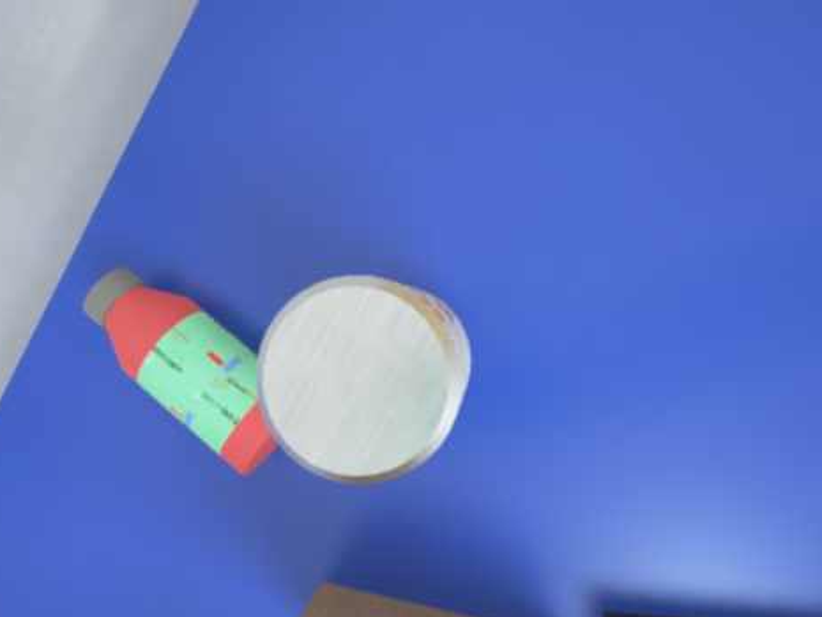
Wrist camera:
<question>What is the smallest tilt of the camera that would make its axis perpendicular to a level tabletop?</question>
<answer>about 7 deg</answer>
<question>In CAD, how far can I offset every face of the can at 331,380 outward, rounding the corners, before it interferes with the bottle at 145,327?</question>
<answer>about 0.8 centimetres</answer>
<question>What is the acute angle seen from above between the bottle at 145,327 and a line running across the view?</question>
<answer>about 39 deg</answer>
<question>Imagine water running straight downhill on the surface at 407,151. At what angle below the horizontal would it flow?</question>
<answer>about 0 deg</answer>
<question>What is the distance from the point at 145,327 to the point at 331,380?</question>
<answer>about 12.3 centimetres</answer>
